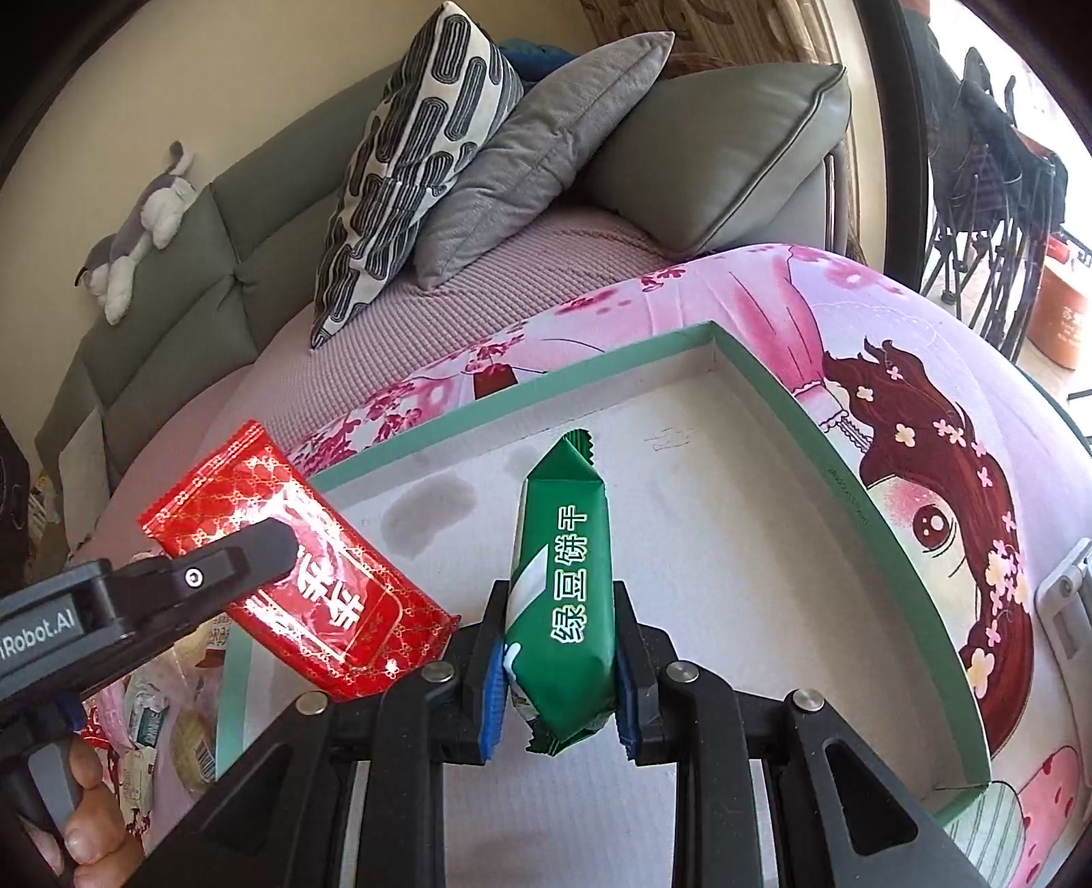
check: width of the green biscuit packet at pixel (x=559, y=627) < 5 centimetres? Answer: yep
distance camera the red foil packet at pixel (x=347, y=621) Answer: ~12.7 centimetres
